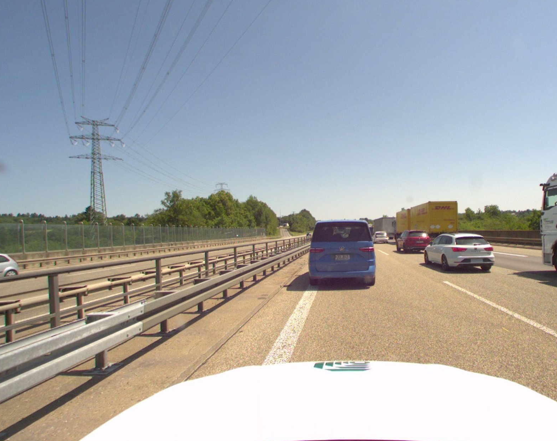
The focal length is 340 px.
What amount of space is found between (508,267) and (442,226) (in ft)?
53.1

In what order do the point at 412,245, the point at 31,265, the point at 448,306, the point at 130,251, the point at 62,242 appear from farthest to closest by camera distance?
the point at 130,251
the point at 62,242
the point at 412,245
the point at 31,265
the point at 448,306

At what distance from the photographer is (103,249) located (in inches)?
1508

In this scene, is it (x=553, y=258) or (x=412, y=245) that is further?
(x=412, y=245)

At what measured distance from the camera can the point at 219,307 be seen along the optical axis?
697 centimetres

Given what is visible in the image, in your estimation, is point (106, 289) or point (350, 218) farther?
point (350, 218)

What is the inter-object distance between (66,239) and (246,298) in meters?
31.3

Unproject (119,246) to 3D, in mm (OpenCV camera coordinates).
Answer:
(-16749, 2889, 40854)

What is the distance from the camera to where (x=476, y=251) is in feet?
37.0

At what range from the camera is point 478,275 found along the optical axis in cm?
1038

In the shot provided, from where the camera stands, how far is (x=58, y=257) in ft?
107

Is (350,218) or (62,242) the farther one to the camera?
(62,242)

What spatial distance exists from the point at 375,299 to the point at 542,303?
11.3 ft

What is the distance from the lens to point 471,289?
26.5 feet

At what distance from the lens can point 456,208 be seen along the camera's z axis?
90.4 ft

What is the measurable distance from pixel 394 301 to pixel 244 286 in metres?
4.09

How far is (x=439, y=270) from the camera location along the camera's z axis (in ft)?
40.5

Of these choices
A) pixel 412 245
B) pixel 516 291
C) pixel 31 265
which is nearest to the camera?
pixel 516 291

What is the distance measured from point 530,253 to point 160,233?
4340 cm

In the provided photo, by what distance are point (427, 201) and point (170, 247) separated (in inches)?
1362

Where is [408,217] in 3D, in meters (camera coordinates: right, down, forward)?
(14.62, -0.30, 36.67)

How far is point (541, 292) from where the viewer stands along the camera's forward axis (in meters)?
7.27

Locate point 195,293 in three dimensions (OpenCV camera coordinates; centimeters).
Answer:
(-124, 112, 560)
